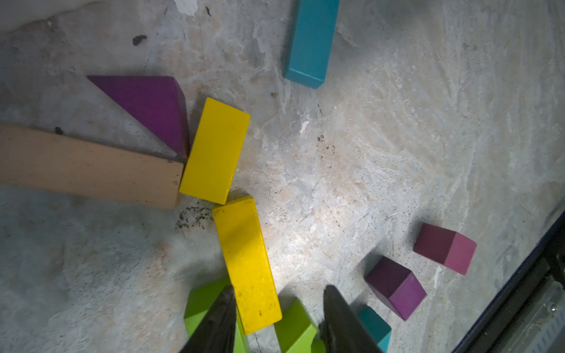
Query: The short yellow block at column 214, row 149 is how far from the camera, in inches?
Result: 5.1
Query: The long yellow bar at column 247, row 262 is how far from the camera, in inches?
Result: 5.5
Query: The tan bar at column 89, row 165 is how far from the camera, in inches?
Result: 4.5
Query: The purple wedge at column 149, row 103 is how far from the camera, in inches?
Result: 4.2
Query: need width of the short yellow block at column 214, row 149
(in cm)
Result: 3.0
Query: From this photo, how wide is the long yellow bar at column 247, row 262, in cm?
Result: 2.9
